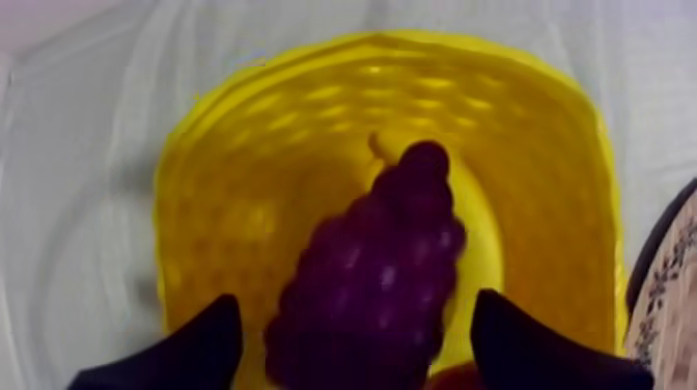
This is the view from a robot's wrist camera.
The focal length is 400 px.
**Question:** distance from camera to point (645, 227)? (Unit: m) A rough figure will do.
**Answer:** Approx. 0.24 m.

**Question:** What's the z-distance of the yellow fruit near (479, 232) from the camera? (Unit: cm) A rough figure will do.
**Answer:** Approx. 22 cm.

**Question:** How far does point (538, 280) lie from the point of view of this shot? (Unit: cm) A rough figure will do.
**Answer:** Approx. 19 cm.

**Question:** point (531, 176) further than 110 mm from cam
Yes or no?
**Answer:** Yes.

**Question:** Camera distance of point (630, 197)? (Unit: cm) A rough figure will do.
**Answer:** Approx. 24 cm.

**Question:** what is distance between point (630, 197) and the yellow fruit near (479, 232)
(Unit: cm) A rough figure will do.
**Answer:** Approx. 13 cm.

